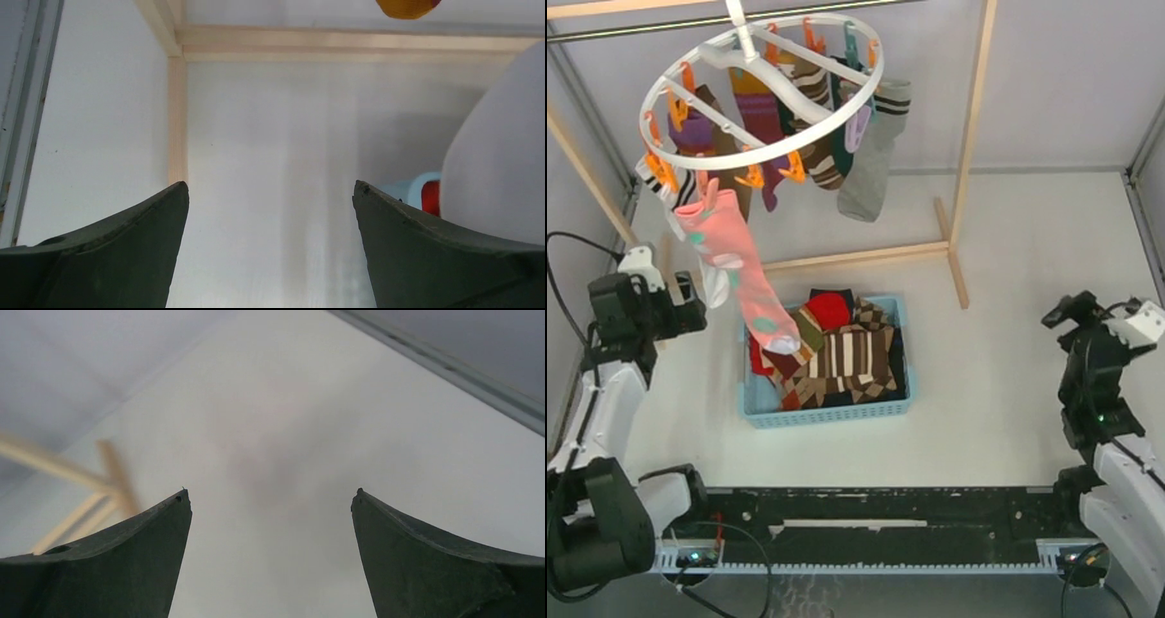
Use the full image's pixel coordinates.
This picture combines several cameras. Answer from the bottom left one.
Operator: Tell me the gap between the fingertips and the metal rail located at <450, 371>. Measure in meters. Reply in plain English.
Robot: About 0.270 m from the metal rail located at <450, 371>.
